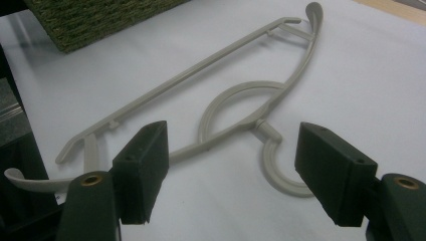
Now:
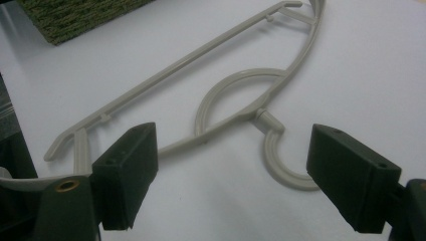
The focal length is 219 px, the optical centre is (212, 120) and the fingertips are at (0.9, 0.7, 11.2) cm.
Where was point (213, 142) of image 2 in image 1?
[215, 150]
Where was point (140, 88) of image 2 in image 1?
[147, 97]
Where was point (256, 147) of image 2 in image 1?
[255, 155]
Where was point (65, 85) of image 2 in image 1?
[75, 92]
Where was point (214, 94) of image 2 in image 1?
[216, 105]
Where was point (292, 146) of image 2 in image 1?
[289, 155]
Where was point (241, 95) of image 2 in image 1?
[242, 106]
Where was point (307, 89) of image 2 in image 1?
[304, 102]
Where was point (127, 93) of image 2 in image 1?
[134, 102]
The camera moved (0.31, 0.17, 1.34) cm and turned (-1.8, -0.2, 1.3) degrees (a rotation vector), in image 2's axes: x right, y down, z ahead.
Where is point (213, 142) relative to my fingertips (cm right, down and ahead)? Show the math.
Same point in image 1: (215, 150)
Lens distortion: small
Without the rotation = (215, 150) rotated by (1.8, 0.2, -1.3) degrees = (216, 143)
Parallax in x = 216 - 213 = 3 px, too small to triangulate
Estimated depth ~ 20.1 cm
Right of the camera = (x - centre x) * depth / focal length = (213 - 212) * 20.1 / 219 = 0.1 cm
Down from the camera = (y - centre y) * depth / focal length = (142 - 120) * 20.1 / 219 = 2.0 cm
Offset = (right, down, depth) - fingertips = (0.1, 2.0, 20.1) - (0.9, 0.7, 11.2) = (-0.8, 1.3, 8.9) cm
Would closing now pinch that exact spot? no
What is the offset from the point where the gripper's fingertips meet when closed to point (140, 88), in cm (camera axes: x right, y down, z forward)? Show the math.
Same point in image 1: (147, 97)
Lens distortion: small
Without the rotation = (147, 97) rotated by (1.8, 0.2, -1.3) degrees = (147, 92)
Parallax in x = 147 - 140 = 7 px, too small to triangulate
Estimated depth ~ 23.6 cm
Right of the camera = (x - centre x) * depth / focal length = (140 - 212) * 23.6 / 219 = -7.8 cm
Down from the camera = (y - centre y) * depth / focal length = (88 - 120) * 23.6 / 219 = -3.4 cm
Offset = (right, down, depth) - fingertips = (-7.8, -3.4, 23.6) - (0.9, 0.7, 11.2) = (-8.7, -4.1, 12.4) cm
Would closing now pinch that exact spot? no
